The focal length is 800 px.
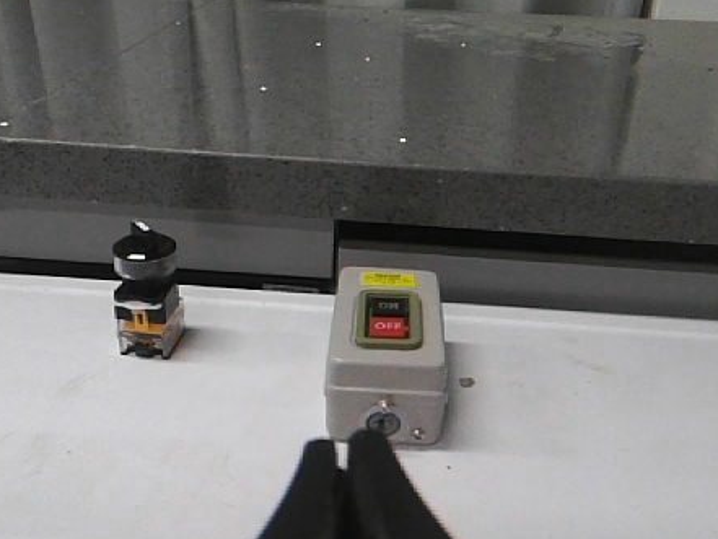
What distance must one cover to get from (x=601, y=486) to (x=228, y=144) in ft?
0.969

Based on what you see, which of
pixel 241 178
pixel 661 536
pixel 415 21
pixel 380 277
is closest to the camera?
pixel 661 536

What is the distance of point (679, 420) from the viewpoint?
0.428m

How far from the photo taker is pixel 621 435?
415 mm

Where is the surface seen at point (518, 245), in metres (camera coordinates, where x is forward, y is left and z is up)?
(0.525, -0.104, 0.016)

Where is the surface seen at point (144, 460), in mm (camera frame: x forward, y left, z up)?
(381, 103, -91)

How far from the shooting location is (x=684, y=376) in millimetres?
466

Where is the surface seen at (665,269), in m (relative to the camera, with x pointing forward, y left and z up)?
(0.518, -0.195, 0.000)

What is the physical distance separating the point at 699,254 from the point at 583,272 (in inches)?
2.79

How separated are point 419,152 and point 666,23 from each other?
642 millimetres

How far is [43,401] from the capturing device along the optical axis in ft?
1.367

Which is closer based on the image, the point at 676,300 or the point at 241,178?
the point at 241,178

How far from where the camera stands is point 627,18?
1041mm

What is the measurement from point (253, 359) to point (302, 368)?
3.0 cm

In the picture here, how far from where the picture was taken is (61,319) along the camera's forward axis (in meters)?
0.491

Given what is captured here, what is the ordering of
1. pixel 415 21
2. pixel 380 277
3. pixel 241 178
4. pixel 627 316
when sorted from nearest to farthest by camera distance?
1. pixel 380 277
2. pixel 241 178
3. pixel 627 316
4. pixel 415 21

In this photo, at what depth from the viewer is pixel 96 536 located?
0.337m

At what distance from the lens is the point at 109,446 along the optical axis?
38.8 centimetres

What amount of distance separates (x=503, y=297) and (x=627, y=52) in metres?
0.413

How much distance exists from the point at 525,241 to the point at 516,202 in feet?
0.140

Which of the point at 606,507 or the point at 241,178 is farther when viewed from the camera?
the point at 241,178

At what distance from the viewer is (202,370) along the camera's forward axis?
1.478 feet

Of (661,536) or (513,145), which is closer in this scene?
(661,536)
